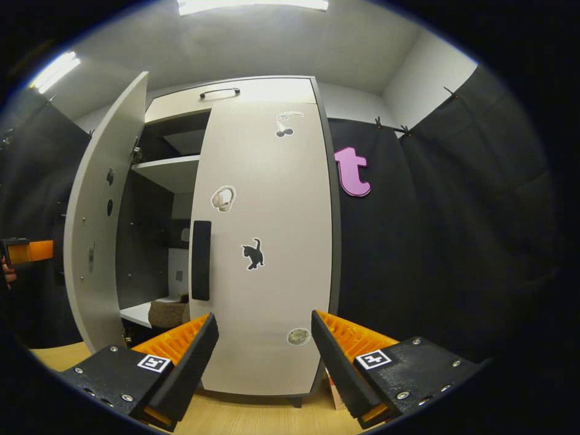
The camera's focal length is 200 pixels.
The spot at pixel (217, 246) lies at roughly 320 mm from the camera.
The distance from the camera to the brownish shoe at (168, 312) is 298 mm.
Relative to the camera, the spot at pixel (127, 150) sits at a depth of 330 mm.
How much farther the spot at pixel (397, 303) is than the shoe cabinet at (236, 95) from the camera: 285 mm.
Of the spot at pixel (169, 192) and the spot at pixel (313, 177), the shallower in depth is the spot at pixel (313, 177).
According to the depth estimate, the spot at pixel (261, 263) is 321 mm from the camera.
